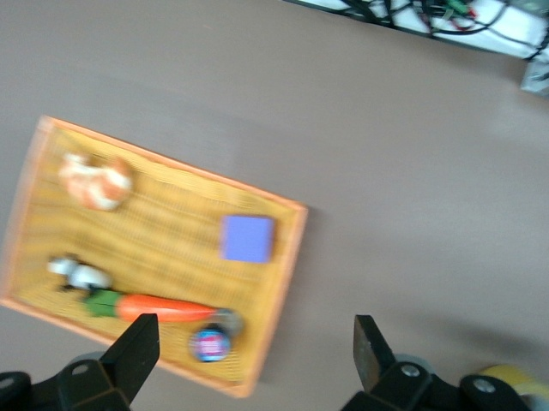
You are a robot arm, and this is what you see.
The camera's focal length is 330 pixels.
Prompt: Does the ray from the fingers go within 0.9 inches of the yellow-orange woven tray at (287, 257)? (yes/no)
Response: no

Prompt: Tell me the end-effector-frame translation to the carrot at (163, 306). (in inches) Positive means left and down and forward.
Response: [6.4, 4.5, 12.8]

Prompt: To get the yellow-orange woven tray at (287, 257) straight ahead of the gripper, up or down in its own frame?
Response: down

